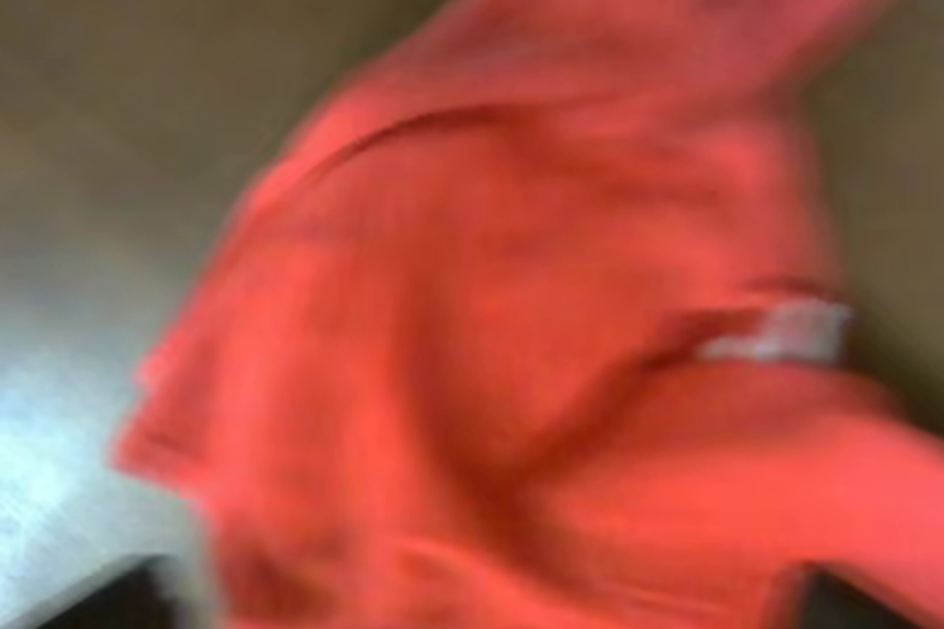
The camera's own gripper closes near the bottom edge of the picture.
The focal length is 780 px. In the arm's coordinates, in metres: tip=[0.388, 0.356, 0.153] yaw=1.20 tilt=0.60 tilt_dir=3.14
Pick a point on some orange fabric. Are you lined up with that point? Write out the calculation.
Orange fabric: pixel (526, 500)
Going straight down, the gripper lands at: (584, 500)
Error right in the picture ≈ -0.016 m
Error up in the picture ≈ -0.001 m
Picture right, in the arm's axes = (cos(yaw), sin(yaw)) = (cos(1.20), sin(1.20)) = (0.362, 0.932)
Picture up, in the arm's axes = (-sin(yaw), cos(yaw)) = (-0.932, 0.362)
Move = error right * picture right + error up * picture up = -0.016 * (0.362, 0.932) + (-0.001) * (-0.932, 0.362) = (-0.005, -0.015) m
New position = tip + move = (0.388, 0.356) + (-0.005, -0.015) = (0.383, 0.341) m
Distance to move = sqrt((-0.005)^2 + (-0.015)^2) = 0.016 m
Lined up (within 0.02 m)? 0.016 < 0.02, so yes
